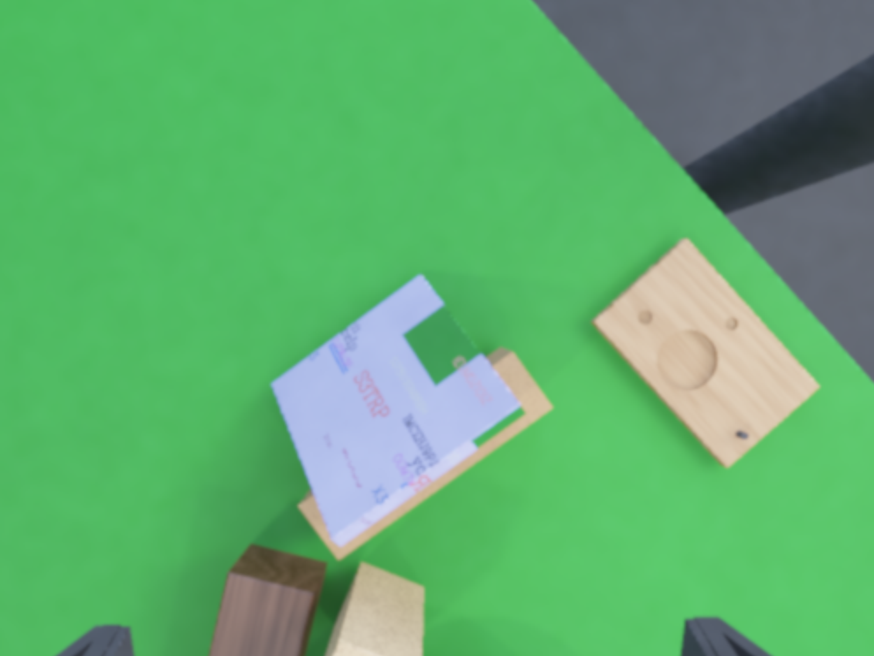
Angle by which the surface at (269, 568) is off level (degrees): 90
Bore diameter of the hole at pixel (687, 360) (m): 0.031
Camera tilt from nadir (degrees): 1
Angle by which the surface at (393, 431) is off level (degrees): 50
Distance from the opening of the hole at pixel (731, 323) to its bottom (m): 0.004
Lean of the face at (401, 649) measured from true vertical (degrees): 0
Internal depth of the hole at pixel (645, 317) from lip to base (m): 0.004
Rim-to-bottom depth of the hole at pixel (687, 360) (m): 0.004
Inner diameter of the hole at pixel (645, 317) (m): 0.008
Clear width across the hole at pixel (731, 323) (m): 0.007
